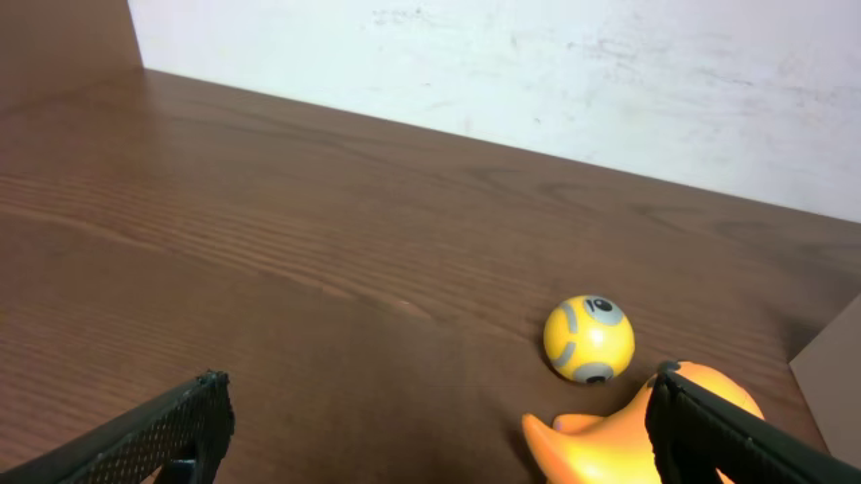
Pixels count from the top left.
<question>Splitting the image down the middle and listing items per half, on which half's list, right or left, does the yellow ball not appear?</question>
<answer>left</answer>
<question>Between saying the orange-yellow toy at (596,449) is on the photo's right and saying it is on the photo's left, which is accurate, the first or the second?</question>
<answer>the first</answer>
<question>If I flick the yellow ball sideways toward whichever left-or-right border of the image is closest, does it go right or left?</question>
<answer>right</answer>
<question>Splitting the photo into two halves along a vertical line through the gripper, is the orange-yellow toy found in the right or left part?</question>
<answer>right</answer>
